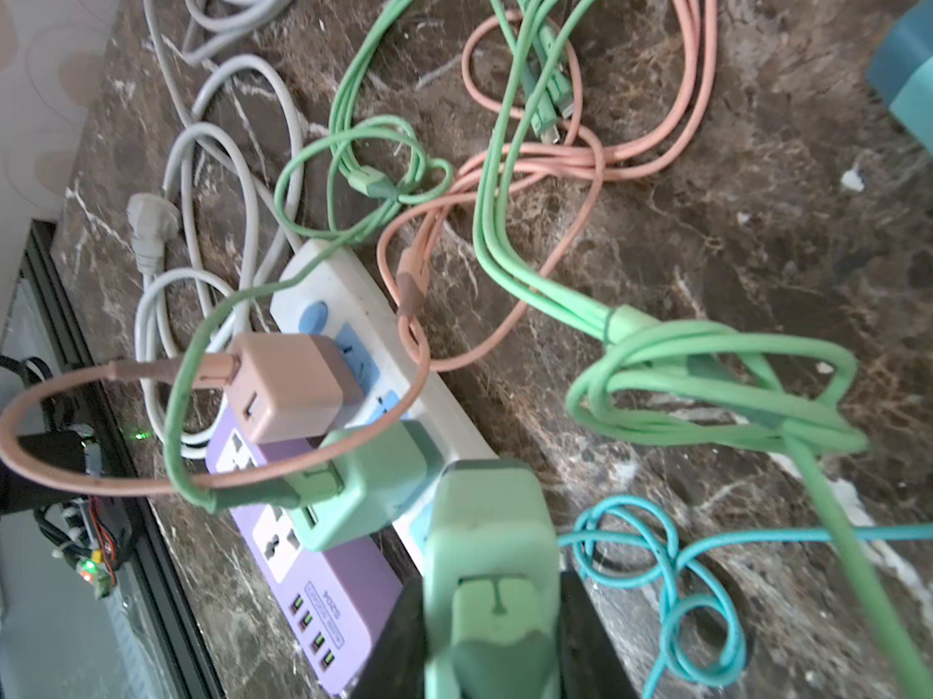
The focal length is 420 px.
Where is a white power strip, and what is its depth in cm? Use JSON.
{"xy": [337, 305], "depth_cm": 20.8}
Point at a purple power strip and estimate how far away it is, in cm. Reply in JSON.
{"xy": [337, 589], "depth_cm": 20.8}
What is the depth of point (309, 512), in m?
0.153
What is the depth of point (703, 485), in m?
0.157
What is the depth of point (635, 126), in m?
0.167
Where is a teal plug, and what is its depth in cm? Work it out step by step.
Pixel: (491, 579)
Edges: (423, 599), (559, 598)
Apparent span = √((559 - 423)² + (599 - 598)²) = 136 px
Actual span ≈ 2.3 cm
Distance from the camera = focal length · actual span / apparent span = 420 · 2.3 / 136 = 7.1 cm
